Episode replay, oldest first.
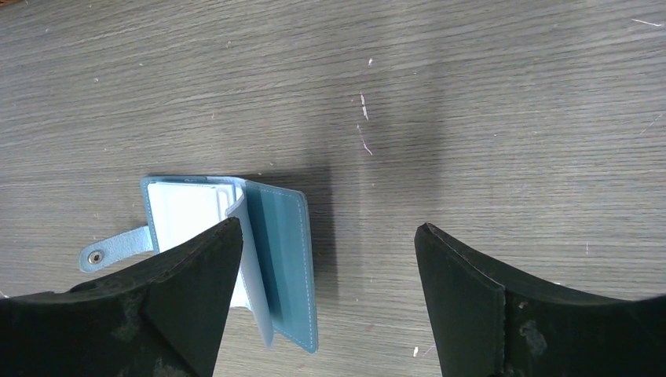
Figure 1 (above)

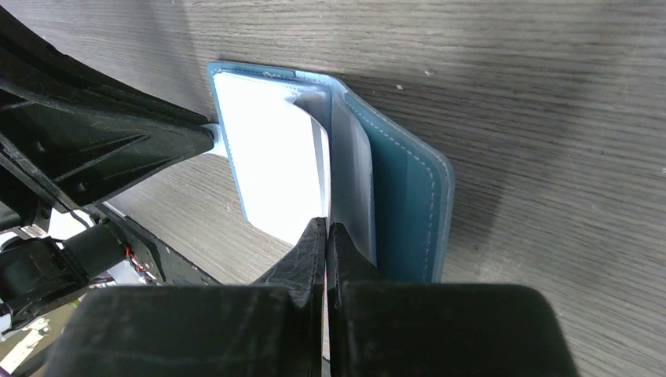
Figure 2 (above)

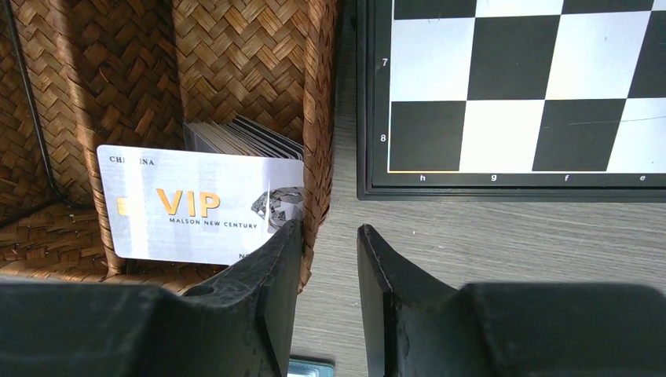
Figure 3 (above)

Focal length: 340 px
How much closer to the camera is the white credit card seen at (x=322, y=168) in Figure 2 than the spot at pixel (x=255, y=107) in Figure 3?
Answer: 5.3 centimetres
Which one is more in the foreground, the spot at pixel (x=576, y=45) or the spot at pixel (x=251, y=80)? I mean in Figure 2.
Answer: the spot at pixel (x=576, y=45)
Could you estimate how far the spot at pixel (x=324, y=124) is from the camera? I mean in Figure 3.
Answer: 15.8 centimetres
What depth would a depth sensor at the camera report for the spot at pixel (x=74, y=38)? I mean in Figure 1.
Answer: 25.1 centimetres
